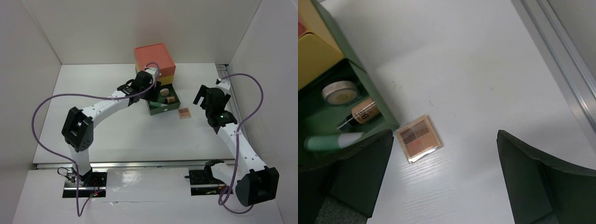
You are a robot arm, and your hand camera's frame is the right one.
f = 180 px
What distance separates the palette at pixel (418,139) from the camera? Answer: Roughly 33.9 cm.
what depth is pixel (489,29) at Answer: Roughly 37.5 cm.
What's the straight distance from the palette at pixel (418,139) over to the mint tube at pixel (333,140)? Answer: Roughly 16.0 cm.
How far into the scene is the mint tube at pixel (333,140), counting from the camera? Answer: Roughly 33.8 cm.
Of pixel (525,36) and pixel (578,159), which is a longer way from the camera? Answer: Pixel (525,36).
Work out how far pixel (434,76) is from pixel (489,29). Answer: Roughly 15.1 cm.
